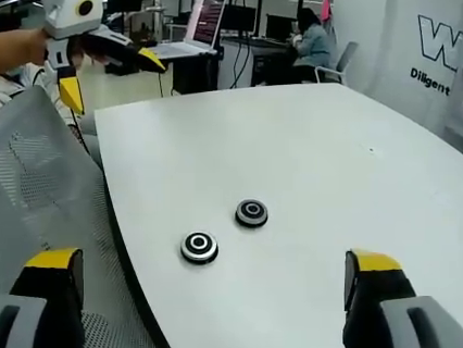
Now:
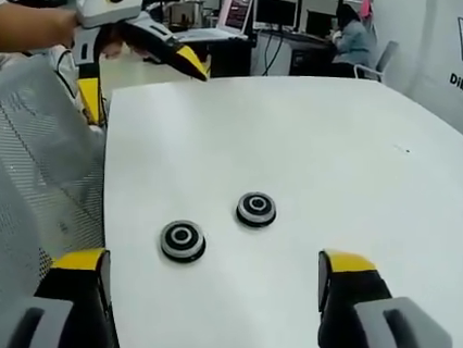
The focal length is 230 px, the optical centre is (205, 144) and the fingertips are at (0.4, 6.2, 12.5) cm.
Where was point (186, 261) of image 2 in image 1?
[204, 264]
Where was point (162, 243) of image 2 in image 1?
[182, 249]
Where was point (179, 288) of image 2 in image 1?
[203, 289]
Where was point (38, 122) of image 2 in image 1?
[33, 141]
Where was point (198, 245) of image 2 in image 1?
[213, 249]
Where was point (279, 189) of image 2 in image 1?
[267, 195]
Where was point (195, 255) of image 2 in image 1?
[210, 257]
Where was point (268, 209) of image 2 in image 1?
[262, 212]
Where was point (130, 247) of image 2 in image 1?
[151, 252]
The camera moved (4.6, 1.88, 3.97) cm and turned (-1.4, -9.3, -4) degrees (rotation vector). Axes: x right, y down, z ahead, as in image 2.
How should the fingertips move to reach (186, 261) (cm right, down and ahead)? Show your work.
Match in image 1: (204, 264)
Lens distortion: large, but it mostly cancels out here
With the camera's turn undone = (204, 264) rotated by (1.4, 9.3, 4) degrees = (233, 259)
Parallax in x = 233 - 186 = 47 px
Pixels from centre = 233 - 205 = 28 px
Depth = (focal length * move right - pixels from centre * move ahead) / parallax = (230 * 4.6 - 28 * 3.97) / 47 = (1058 - 111.16) / 47 = 946.84 / 47 = 20.1 cm
Right of the camera ~ -1.9 cm
Down from the camera ~ 11.3 cm
From the fingertips = (right, down, depth) - fingertips = (-1.9, 11.3, 20.1) - (0.4, 6.2, 12.5) = (-2.3, 5.1, 7.6) cm
Is that point where the fingertips would close? no
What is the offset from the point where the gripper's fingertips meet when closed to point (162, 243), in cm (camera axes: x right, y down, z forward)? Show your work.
Match in image 1: (182, 249)
Lens distortion: small
With the camera's turn undone = (182, 249) rotated by (1.4, 9.3, 4) degrees = (212, 241)
Parallax in x = 212 - 162 = 50 px
Pixels from centre = 212 - 205 = 7 px
Depth = (focal length * move right - pixels from centre * move ahead) / parallax = (230 * 4.6 - 7 * 3.97) / 50 = (1058 - 27.79) / 50 = 1030.21 / 50 = 20.6 cm
Right of the camera ~ -4.2 cm
Down from the camera ~ 9.5 cm
From the fingertips = (right, down, depth) - fingertips = (-4.2, 9.5, 20.6) - (0.4, 6.2, 12.5) = (-4.6, 3.3, 8.1) cm
Is that point where the fingertips would close? no
